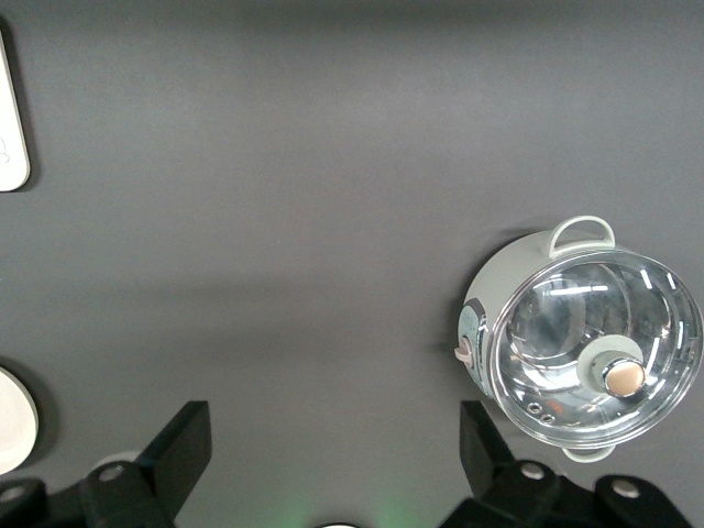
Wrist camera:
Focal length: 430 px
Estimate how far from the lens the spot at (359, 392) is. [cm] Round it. 63 cm
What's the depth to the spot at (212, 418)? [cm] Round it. 64 cm
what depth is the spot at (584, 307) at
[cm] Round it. 49 cm
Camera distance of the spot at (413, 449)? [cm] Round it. 66 cm
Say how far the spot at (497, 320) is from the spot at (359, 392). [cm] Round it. 25 cm
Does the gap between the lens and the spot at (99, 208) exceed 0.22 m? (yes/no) yes
